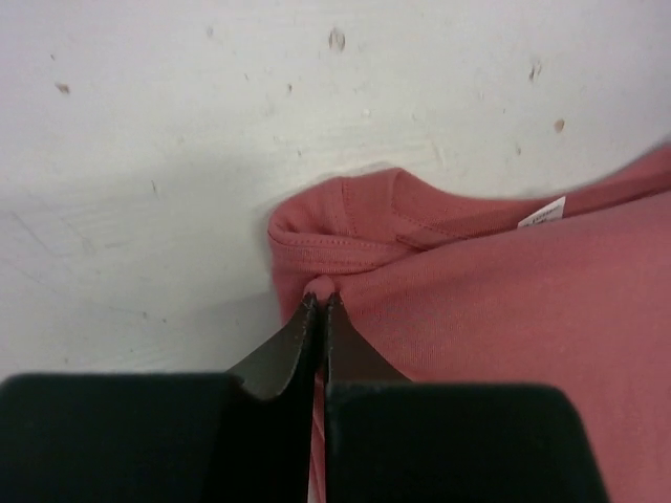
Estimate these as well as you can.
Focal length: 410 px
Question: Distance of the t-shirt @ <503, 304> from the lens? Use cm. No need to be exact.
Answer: 17

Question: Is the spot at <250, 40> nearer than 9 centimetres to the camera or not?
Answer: Nope.

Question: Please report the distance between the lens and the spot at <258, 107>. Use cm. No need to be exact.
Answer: 15

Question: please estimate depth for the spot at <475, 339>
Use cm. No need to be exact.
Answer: 17

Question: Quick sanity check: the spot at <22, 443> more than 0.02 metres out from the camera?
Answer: Yep.

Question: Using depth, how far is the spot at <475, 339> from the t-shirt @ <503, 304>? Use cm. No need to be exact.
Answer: 2

